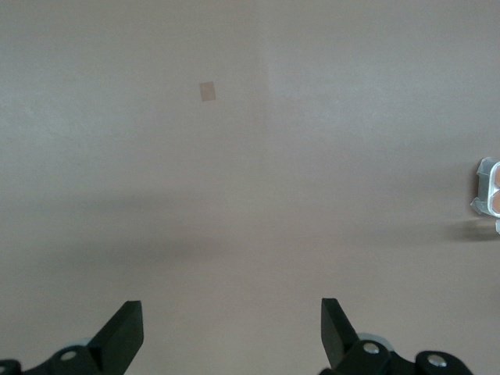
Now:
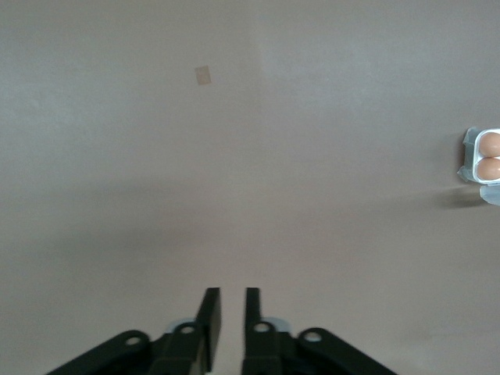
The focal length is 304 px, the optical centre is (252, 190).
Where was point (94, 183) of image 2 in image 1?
[85, 199]
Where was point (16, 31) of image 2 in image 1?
[15, 38]
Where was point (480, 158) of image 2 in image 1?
[495, 190]
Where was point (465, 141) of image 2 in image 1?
[479, 172]
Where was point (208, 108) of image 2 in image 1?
[211, 126]
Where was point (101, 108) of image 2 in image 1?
[99, 121]
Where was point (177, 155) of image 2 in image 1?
[176, 173]
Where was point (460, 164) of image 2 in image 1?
[473, 195]
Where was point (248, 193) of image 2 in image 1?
[248, 216]
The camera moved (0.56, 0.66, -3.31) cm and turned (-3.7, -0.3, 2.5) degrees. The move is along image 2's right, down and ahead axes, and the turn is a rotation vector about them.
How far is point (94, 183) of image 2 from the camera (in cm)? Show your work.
Match in image 1: (85, 199)
Lens distortion: small
Without the rotation = (85, 199) rotated by (3.7, 0.3, -2.5) degrees = (87, 187)
Disparity in x = 87 - 94 = -7 px, too small to triangulate
Estimated depth ≈ 55.7 cm
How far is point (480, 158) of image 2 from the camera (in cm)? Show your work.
Match in image 1: (495, 190)
Lens distortion: small
Without the rotation = (495, 190) rotated by (3.7, 0.3, -2.5) degrees = (498, 160)
Disparity in x = 498 - 480 = 18 px
Pixels from centre = 498 - 252 = 246 px
Depth = (focal length × move right - pixels from centre × move ahead) / disparity = (304 × 0.56 - 246 × (-3.31)) / 18 = (170.24 - (-814.26)) / 18 = 984.5 / 18 = 54.7 cm
